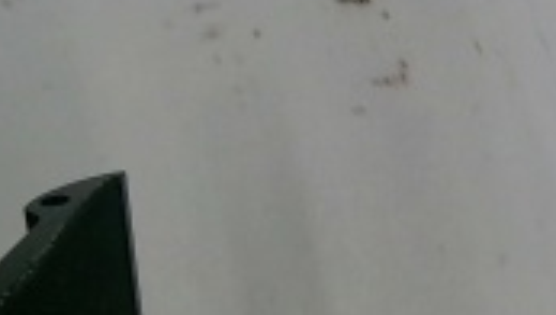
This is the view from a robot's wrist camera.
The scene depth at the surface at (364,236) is 9.1 inches.
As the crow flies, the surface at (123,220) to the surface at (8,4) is 6.6 inches.
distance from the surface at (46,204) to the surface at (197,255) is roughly 5.4 inches
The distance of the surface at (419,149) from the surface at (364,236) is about 1.4 inches.
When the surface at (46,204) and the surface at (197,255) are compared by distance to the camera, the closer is the surface at (46,204).
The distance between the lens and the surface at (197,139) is 9.3 inches.
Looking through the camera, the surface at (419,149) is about 9.4 inches away.
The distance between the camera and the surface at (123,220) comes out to 4.0 inches.
